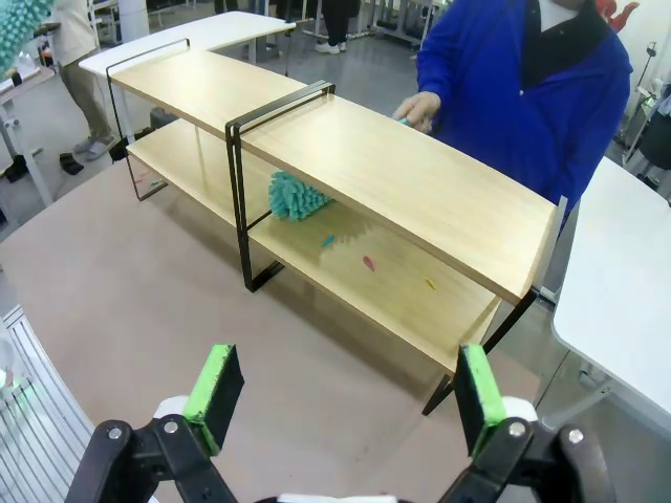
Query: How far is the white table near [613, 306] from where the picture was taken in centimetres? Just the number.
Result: 80.0
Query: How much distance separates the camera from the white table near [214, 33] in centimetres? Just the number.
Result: 179.6
